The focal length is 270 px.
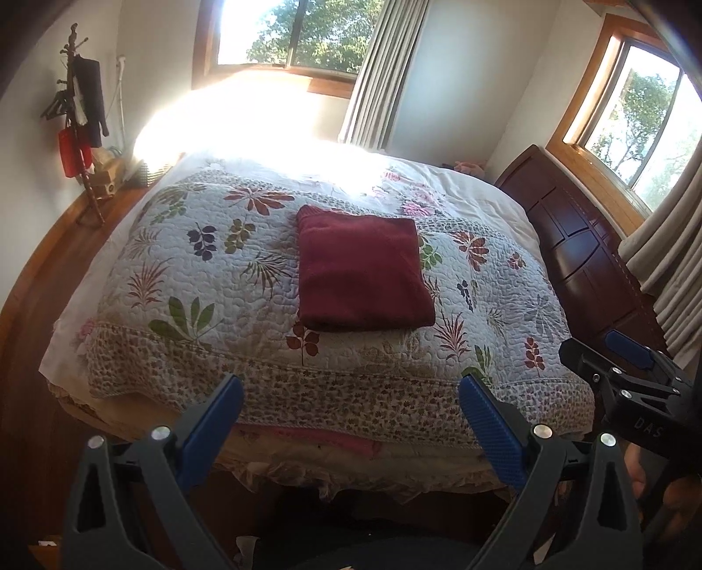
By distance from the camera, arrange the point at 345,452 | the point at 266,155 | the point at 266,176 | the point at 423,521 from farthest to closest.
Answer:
the point at 266,155
the point at 266,176
the point at 423,521
the point at 345,452

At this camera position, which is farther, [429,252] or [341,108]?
[341,108]

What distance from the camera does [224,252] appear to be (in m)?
0.496

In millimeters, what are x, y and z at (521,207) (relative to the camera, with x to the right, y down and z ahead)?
(964, -518, 1243)

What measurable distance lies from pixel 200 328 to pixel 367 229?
0.369 meters

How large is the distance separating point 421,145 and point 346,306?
6.925 ft

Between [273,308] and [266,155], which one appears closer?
[273,308]

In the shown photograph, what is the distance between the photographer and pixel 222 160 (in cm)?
113.4

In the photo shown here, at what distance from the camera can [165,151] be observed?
5.877 feet

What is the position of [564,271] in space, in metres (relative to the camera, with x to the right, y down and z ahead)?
(1.059, -0.134, 1.029)

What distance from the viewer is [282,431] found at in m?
0.510

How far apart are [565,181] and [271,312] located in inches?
65.76

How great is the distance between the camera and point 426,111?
170.8cm

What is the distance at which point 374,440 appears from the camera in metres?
0.512

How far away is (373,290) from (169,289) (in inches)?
14.58

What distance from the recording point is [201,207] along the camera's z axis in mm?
523

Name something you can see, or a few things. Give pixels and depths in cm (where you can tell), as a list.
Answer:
- dark red garment [362,270]: 46.1 cm
- coat stand [72,84]
- dark wooden headboard [583,246]

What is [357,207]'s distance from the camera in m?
0.803
